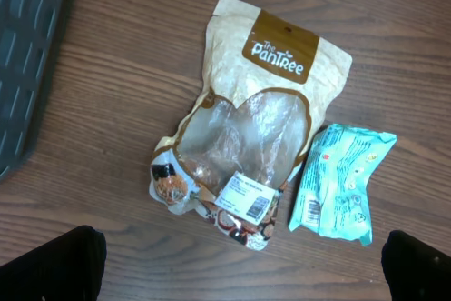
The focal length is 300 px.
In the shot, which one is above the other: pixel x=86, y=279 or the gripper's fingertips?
the gripper's fingertips

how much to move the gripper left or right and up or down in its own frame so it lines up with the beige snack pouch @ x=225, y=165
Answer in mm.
left: 14 / down: 70

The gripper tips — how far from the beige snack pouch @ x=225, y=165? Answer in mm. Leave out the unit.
179

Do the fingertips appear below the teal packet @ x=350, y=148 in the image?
yes

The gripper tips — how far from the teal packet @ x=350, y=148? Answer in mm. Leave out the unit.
219

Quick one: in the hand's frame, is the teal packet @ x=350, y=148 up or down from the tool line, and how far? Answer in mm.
down: 62

